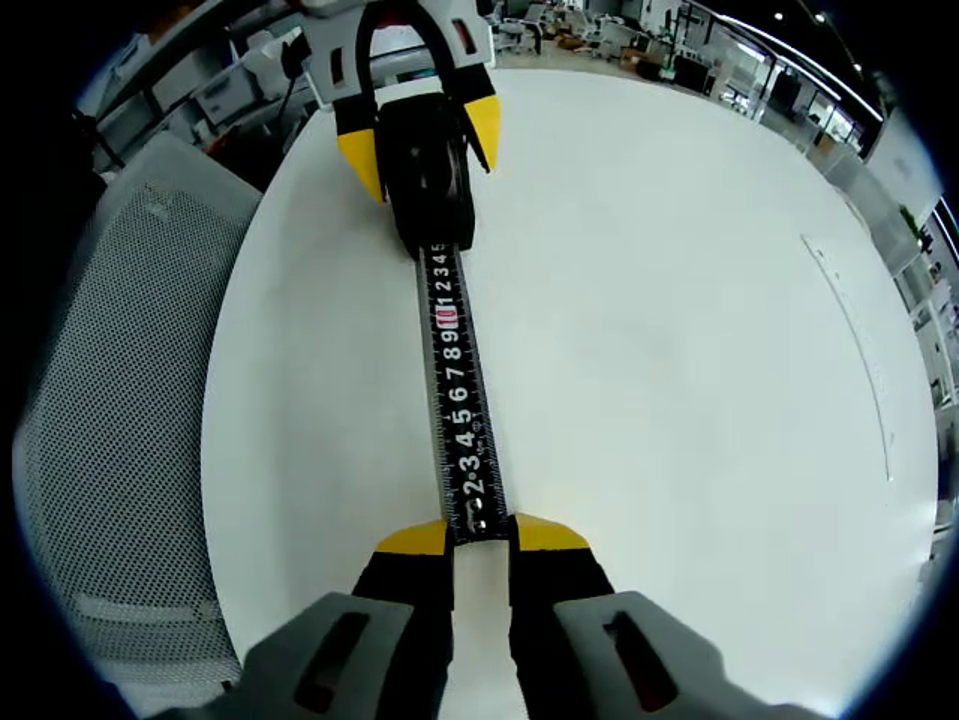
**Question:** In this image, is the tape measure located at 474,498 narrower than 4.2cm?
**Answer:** yes

